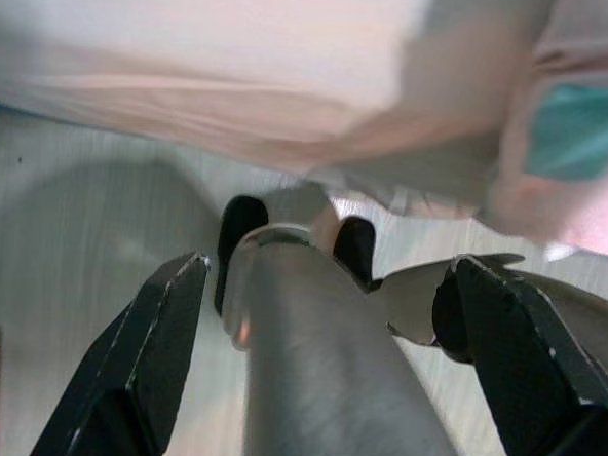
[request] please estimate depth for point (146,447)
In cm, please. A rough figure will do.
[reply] 7
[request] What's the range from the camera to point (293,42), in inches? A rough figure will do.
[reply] 7
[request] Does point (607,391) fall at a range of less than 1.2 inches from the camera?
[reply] no
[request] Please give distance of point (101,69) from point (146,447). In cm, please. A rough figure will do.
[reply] 16
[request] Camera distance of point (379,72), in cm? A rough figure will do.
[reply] 19
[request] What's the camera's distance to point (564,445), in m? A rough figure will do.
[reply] 0.07
